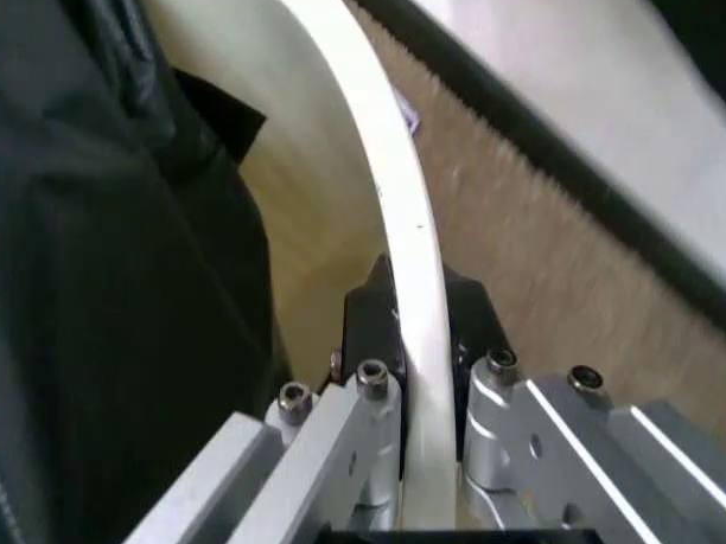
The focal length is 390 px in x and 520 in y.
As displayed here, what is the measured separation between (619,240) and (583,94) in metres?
0.137

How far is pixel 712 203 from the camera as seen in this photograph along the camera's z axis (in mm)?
281

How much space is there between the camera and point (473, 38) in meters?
0.349

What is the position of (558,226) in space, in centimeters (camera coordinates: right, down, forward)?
(20.0, -3.5, 39.4)

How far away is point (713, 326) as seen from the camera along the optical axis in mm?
359

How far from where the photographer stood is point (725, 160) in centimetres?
25.3

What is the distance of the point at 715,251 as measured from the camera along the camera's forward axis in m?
0.305

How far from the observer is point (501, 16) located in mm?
311

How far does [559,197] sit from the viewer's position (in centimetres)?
39.7

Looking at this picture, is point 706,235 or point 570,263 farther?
point 570,263

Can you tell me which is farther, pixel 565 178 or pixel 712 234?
pixel 565 178

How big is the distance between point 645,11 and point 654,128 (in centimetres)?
7.4

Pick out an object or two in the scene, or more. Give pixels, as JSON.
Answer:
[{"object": "bag", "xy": [95, 283]}]

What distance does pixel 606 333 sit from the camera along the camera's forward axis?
1.241ft

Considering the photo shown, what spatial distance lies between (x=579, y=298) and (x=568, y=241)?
0.145 ft

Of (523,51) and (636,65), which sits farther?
(523,51)

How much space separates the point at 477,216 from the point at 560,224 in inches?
3.29

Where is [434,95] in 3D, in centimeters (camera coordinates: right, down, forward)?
(7.8, -14.4, 42.1)
